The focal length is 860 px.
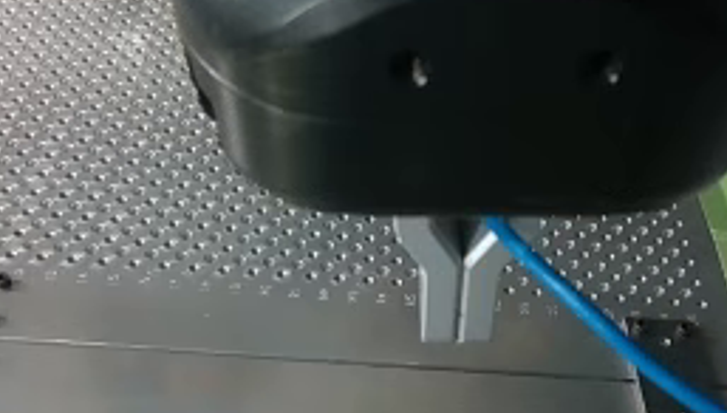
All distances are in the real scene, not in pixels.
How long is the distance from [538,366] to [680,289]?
0.136 meters

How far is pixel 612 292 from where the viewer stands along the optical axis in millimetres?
607

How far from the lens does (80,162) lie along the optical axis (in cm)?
65.5

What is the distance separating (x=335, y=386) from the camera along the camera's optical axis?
20.91 inches

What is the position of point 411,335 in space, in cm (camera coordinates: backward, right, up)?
(-56.4, 3.2, -8.5)

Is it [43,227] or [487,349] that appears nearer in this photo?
[487,349]

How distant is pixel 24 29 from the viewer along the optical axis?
767mm

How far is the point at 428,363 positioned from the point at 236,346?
12.4cm

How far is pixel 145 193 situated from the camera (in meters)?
0.638

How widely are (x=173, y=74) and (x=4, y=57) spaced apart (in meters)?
0.138

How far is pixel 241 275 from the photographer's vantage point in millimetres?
590

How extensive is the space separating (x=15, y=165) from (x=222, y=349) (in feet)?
0.748

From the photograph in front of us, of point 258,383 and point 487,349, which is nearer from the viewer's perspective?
point 258,383

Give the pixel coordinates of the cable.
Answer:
(640,360)

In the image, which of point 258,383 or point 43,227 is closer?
point 258,383

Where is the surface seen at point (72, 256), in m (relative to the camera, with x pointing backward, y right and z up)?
(-0.589, -0.197, -0.034)

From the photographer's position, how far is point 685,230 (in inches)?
25.98

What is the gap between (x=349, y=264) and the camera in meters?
0.605
